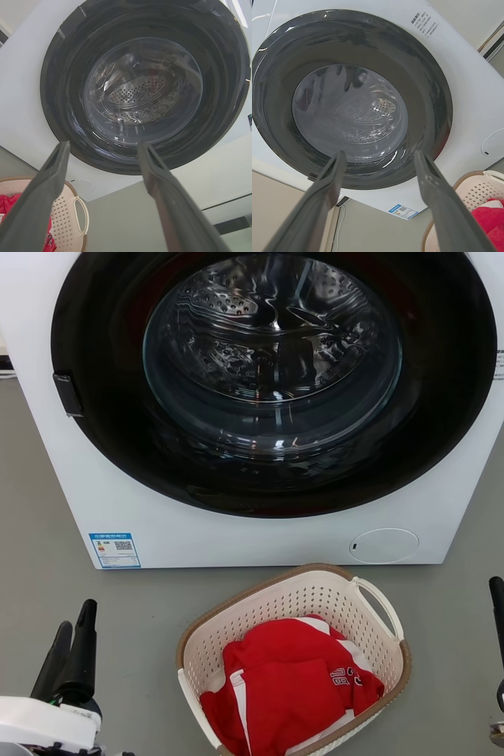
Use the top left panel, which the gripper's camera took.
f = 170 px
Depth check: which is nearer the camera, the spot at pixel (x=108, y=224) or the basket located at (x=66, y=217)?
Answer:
The basket located at (x=66, y=217) is in front.
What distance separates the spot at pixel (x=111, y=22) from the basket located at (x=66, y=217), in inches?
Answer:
Roughly 21.3 in in a straight line.
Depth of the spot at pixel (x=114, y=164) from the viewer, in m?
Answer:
The camera is 0.527 m from the spot at pixel (x=114, y=164).
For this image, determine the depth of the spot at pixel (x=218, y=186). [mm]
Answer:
Roughly 1515 mm.
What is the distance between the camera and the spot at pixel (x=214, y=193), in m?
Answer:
The camera is 1.574 m from the spot at pixel (x=214, y=193).
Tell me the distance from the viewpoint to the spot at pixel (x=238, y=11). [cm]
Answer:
It's about 35.7 cm away.
